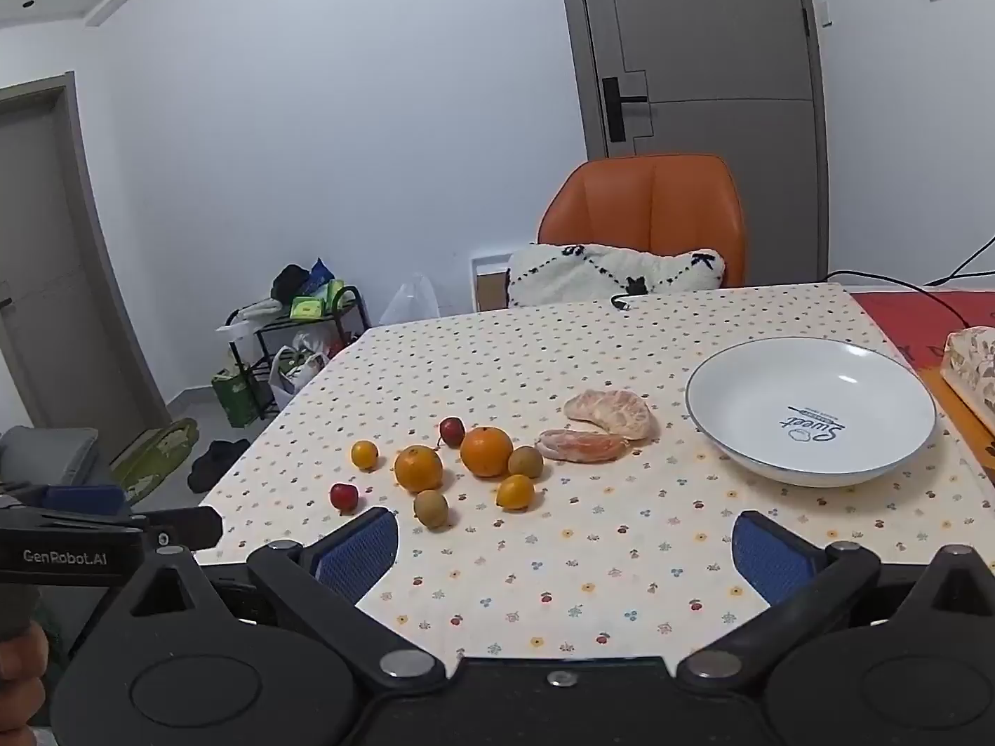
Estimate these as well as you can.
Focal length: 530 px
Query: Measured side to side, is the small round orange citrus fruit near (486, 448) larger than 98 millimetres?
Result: nope
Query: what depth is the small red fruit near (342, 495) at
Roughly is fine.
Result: roughly 393 millimetres
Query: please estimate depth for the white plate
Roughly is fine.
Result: roughly 416 millimetres
